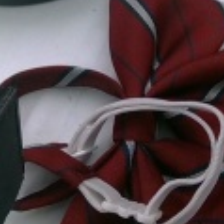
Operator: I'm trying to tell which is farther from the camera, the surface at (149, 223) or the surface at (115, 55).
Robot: surface at (115, 55)
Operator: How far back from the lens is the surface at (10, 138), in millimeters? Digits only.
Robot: 96
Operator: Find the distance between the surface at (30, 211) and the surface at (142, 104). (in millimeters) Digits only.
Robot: 66
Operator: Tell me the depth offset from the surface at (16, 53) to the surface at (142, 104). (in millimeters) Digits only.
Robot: -52
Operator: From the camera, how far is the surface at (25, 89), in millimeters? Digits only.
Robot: 181
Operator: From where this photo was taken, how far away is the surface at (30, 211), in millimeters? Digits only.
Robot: 168
